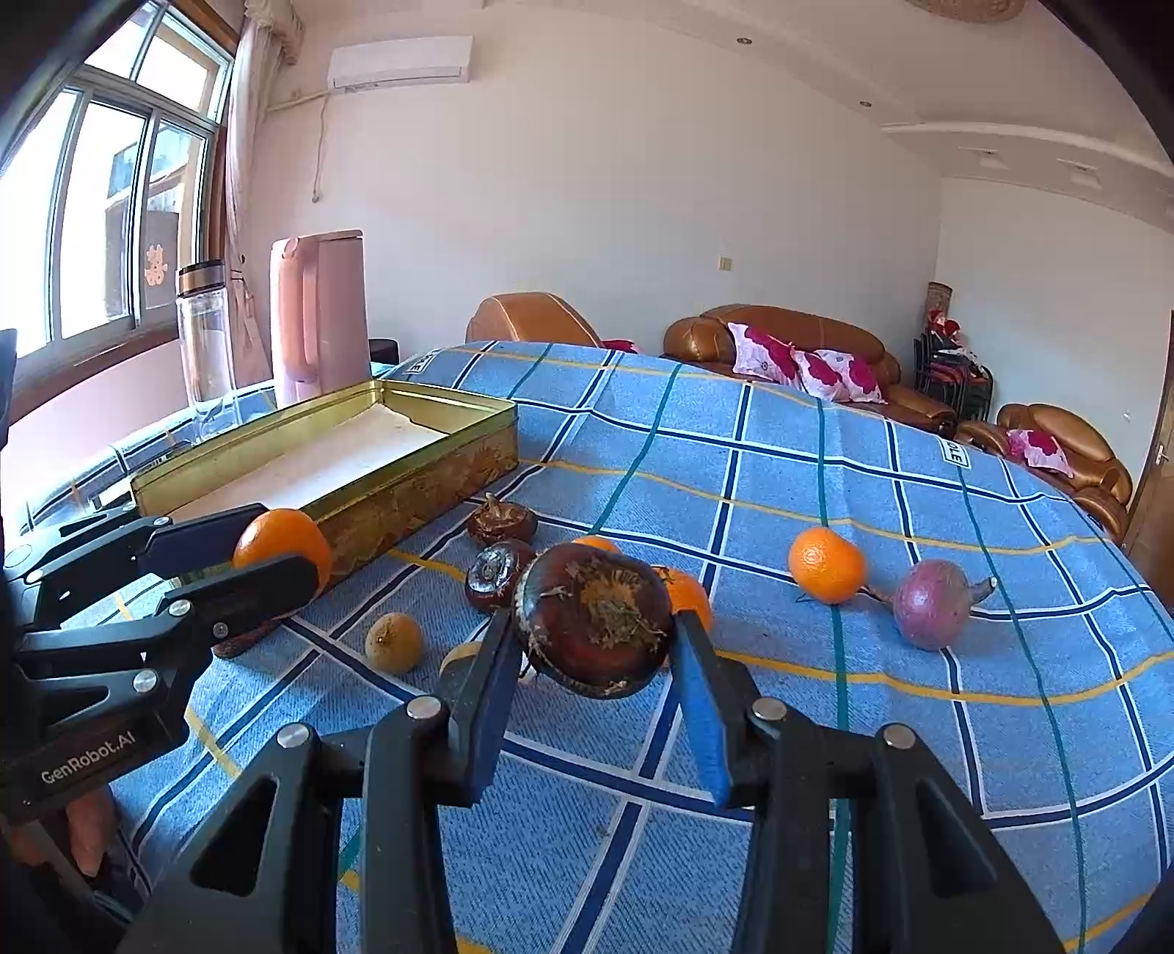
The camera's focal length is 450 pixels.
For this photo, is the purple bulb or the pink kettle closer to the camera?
The purple bulb.
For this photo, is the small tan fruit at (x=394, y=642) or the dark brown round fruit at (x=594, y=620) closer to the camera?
The dark brown round fruit.
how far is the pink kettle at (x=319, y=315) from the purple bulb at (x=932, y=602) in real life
59.7 cm.
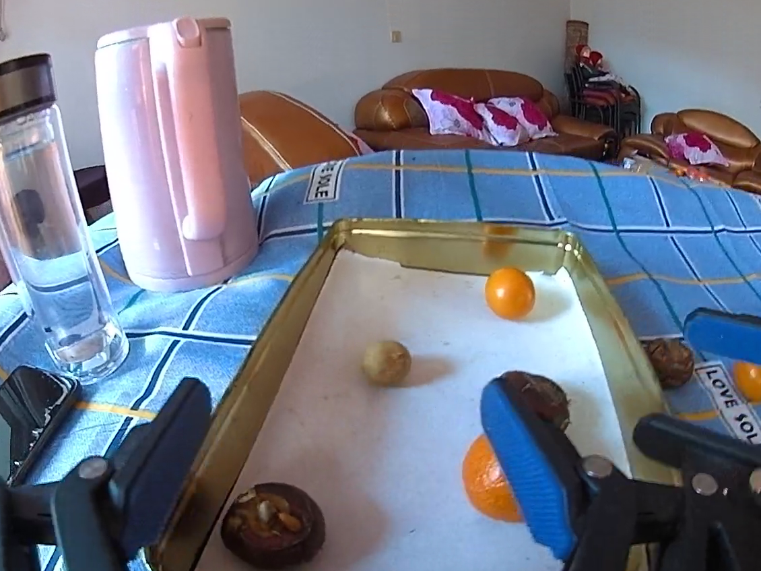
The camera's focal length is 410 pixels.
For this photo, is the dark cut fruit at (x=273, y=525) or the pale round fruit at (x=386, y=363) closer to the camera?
The dark cut fruit.
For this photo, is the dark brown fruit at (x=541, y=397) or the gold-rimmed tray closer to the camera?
The dark brown fruit.
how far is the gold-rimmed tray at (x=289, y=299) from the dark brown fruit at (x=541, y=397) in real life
14.6 cm.
